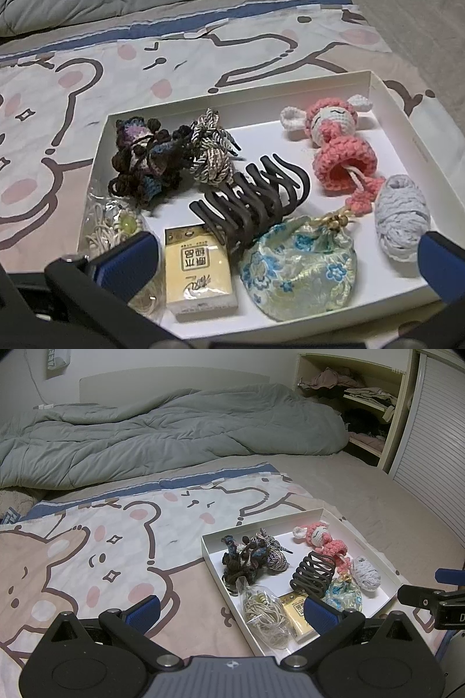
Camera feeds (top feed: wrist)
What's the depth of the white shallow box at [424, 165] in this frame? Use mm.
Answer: Its depth is about 366 mm.
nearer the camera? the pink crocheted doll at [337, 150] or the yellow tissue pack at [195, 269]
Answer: Should be the yellow tissue pack.
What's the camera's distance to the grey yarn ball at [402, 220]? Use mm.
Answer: I'd say 306 mm.
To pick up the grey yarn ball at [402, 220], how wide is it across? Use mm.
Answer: About 45 mm, judging by the image.
